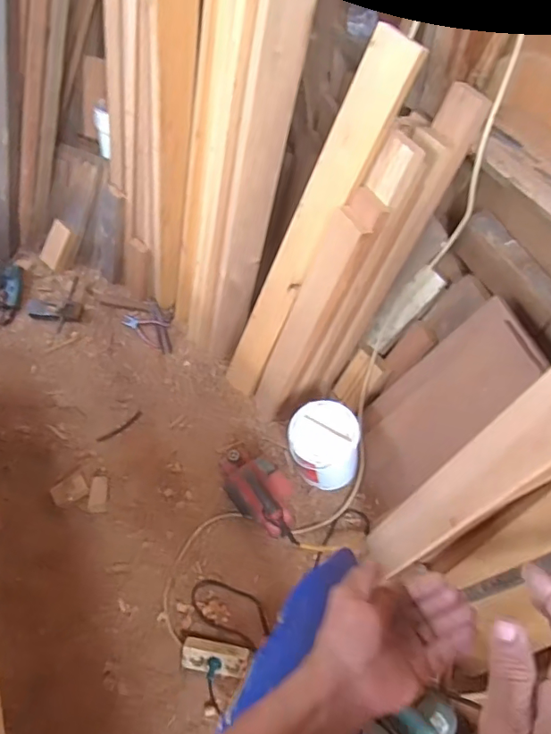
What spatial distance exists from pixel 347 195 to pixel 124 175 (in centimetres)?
83.9

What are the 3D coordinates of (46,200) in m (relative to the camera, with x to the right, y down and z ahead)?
(-0.879, -0.640, 1.913)

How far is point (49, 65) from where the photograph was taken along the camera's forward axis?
1.619m

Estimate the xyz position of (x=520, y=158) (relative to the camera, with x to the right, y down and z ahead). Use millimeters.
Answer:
(472, -402, 967)

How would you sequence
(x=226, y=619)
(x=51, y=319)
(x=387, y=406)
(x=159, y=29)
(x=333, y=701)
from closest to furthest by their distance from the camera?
1. (x=333, y=701)
2. (x=159, y=29)
3. (x=226, y=619)
4. (x=387, y=406)
5. (x=51, y=319)

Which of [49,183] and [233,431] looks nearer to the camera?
[233,431]

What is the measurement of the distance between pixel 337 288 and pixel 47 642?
112.6 cm

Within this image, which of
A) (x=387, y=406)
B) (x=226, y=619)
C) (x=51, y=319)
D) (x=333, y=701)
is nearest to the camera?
(x=333, y=701)

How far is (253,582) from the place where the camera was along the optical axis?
128.7 cm

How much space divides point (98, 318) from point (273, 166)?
3.026 feet

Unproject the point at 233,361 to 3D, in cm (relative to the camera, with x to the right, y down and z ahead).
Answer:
(-13.2, -1.8, 155.9)

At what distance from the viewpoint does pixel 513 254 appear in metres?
1.159

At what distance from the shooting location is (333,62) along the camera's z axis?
56.35 inches

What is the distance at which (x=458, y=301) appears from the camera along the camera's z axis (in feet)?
4.169

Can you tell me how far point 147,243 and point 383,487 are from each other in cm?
107.0

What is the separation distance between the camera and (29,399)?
5.328 feet

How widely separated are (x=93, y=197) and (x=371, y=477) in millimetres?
1386

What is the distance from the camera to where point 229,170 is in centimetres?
118.8

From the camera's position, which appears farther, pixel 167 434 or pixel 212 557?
pixel 167 434

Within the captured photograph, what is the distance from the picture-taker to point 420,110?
45.10 inches

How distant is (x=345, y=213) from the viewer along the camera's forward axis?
1.020m

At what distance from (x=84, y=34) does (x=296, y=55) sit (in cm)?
120.4
